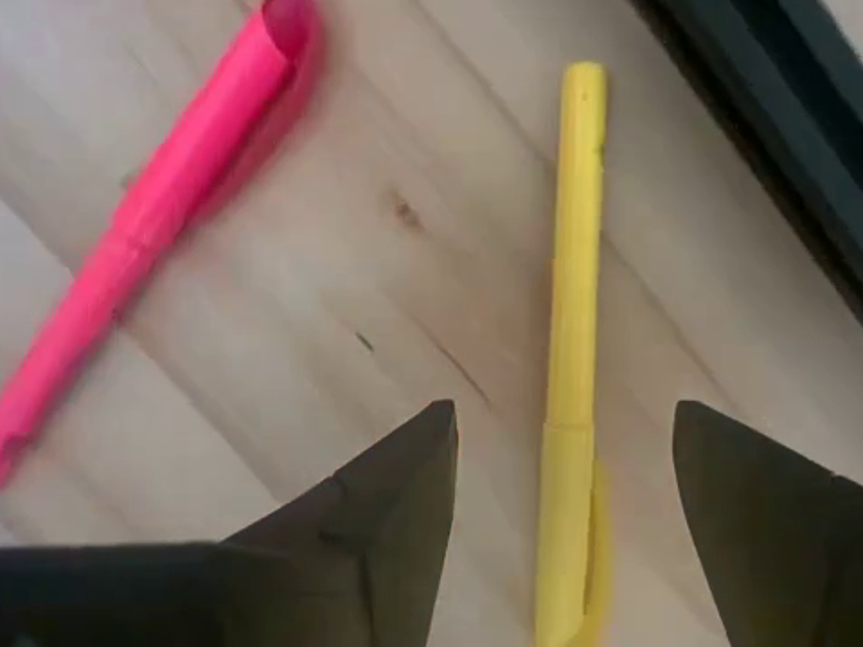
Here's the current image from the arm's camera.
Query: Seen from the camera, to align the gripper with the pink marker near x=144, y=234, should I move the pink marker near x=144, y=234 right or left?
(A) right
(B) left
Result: A
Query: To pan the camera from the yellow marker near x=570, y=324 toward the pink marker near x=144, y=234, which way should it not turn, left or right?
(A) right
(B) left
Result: A
